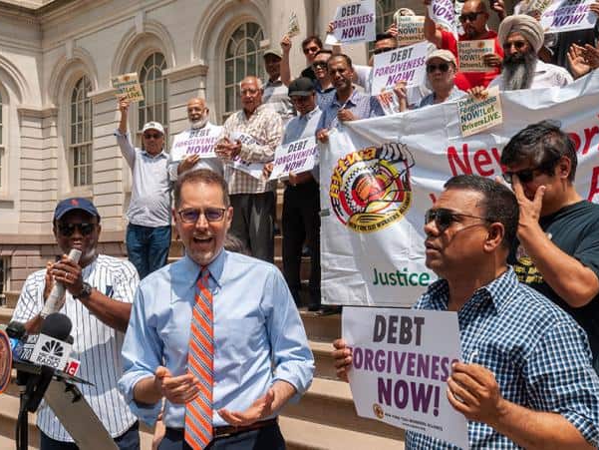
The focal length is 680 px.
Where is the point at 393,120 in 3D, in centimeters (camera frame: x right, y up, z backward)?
(76, 85, -550)

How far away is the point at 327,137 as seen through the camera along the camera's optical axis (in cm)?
595

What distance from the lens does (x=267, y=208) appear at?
6832mm

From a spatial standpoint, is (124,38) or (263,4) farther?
(124,38)

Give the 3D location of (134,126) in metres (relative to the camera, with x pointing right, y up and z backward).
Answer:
(-4.35, 2.59, -18.08)

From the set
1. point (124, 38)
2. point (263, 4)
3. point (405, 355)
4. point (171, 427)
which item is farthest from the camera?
point (124, 38)

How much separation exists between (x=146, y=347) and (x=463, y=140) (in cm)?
339

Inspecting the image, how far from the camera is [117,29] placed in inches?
722

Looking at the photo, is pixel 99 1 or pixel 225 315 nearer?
pixel 225 315

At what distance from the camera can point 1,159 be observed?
20242 millimetres

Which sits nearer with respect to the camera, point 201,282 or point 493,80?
point 201,282

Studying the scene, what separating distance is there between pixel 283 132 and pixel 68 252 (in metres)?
4.34

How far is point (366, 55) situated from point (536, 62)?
5.83 metres

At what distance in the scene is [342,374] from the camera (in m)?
2.05

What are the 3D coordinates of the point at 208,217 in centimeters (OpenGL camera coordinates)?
(-30, 3, -229)

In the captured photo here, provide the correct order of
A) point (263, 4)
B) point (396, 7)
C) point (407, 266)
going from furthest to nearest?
1. point (263, 4)
2. point (396, 7)
3. point (407, 266)

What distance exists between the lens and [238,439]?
2229 millimetres

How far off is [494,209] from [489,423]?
0.60 m

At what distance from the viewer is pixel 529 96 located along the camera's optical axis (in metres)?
4.69

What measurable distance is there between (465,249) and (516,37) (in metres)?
3.60

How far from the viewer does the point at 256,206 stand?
6827 millimetres

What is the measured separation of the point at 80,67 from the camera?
64.5ft

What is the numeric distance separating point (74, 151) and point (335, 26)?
14.7 metres
